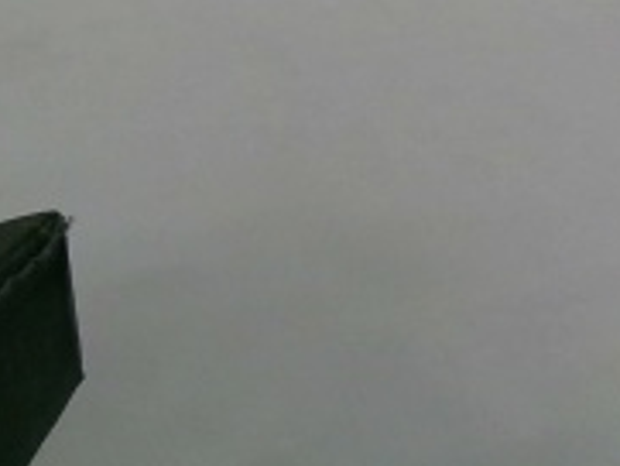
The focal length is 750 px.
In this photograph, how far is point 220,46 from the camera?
0.729ft

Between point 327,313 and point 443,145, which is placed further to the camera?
point 443,145

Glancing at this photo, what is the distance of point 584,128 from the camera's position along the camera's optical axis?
0.674 ft

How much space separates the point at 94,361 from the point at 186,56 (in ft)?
0.339

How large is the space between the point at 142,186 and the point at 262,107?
0.043 meters

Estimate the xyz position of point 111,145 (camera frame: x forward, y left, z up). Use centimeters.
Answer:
(19.0, 5.0, 2.2)

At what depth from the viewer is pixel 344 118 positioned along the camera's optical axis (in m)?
0.203

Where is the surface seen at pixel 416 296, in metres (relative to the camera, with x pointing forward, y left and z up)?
(0.163, -0.023, -0.014)

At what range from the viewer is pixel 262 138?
0.641ft

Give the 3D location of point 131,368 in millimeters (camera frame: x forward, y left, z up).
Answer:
(148, 34, -26)

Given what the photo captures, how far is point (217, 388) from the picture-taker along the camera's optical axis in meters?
0.146

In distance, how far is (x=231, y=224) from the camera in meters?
0.174

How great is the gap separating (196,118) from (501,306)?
3.70 inches

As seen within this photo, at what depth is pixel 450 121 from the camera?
0.204 meters

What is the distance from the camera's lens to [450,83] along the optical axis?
0.216 metres

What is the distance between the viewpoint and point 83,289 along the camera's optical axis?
0.526 feet

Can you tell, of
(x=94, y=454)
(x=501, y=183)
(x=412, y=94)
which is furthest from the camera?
(x=412, y=94)

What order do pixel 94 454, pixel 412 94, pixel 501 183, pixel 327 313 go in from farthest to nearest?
pixel 412 94
pixel 501 183
pixel 327 313
pixel 94 454

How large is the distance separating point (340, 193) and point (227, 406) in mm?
62

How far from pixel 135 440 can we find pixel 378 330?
0.052 metres

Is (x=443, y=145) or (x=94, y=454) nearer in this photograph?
(x=94, y=454)

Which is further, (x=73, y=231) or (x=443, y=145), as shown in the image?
(x=443, y=145)

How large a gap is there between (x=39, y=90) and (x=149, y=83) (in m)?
0.029
